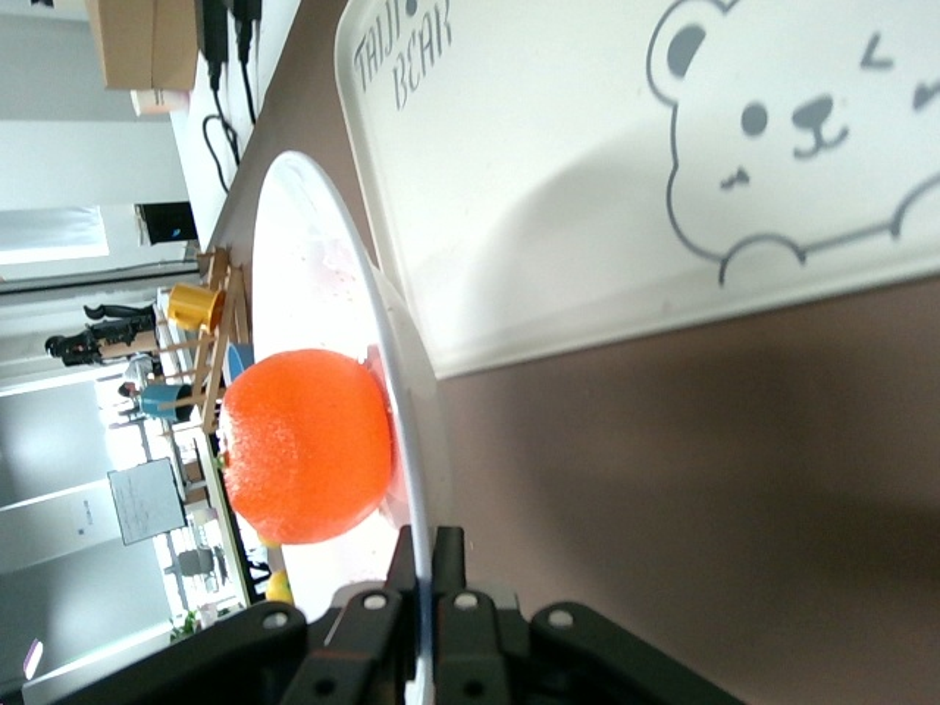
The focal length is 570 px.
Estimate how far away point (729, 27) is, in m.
0.185
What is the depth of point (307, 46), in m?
0.494
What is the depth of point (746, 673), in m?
0.232
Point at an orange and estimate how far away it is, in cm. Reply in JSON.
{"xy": [304, 434], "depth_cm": 18.0}
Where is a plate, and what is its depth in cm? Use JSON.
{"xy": [320, 294], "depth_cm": 23.5}
